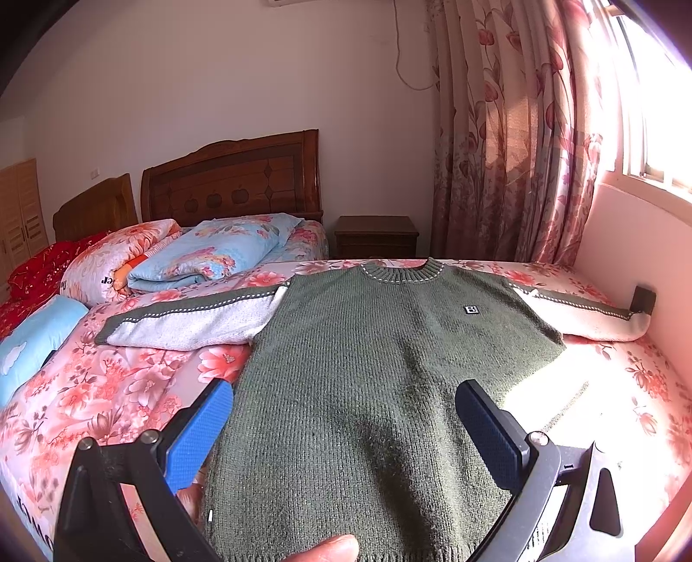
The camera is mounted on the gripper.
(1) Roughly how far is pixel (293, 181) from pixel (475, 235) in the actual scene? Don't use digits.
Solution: One hundred thirteen centimetres
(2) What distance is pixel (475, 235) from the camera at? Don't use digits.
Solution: One hundred five centimetres
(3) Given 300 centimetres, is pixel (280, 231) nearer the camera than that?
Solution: Yes
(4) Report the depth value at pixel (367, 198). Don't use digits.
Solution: One hundred sixty-eight centimetres
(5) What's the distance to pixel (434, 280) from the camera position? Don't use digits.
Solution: Forty-four centimetres
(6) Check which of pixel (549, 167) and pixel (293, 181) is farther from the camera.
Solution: Pixel (293, 181)
